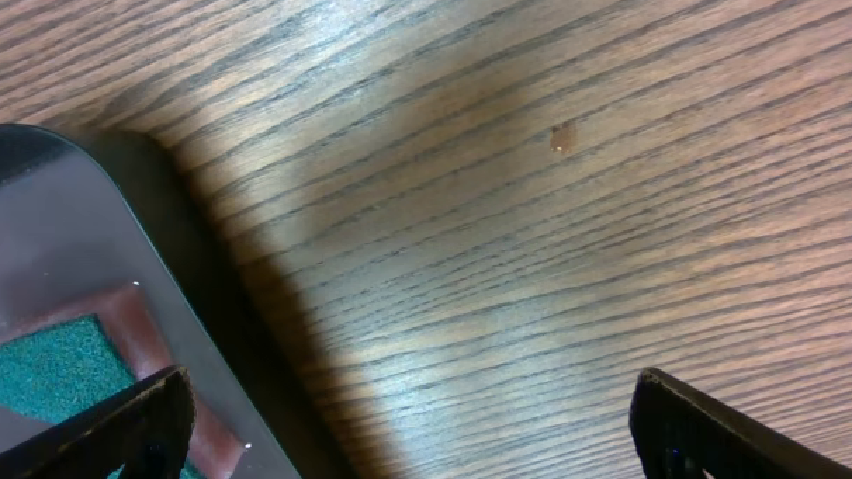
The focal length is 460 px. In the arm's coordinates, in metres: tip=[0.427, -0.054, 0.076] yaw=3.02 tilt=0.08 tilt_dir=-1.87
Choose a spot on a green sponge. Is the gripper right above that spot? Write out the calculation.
Green sponge: pixel (47, 374)
Going straight down, the gripper lands at: (408, 244)
Gap right in the image ≈ -0.123 m
Gap up in the image ≈ -0.037 m
Image right, in the arm's axes = (cos(yaw), sin(yaw)) = (cos(3.02), sin(3.02)) = (-0.993, 0.121)
Image up, in the arm's axes = (-sin(yaw), cos(yaw)) = (-0.121, -0.993)
Move = gap right × image right + gap up × image up = -0.123 × (-0.993, 0.121) + (-0.037) × (-0.121, -0.993) = (0.127, 0.022) m
Goal = tip + move = (0.427, -0.054) + (0.127, 0.022) = (0.554, -0.032) m
Distance to move = √(0.127² + 0.022²) = 0.129 m
Lined up (within 0.02 m)? 0.129 ≥ 0.02, so no
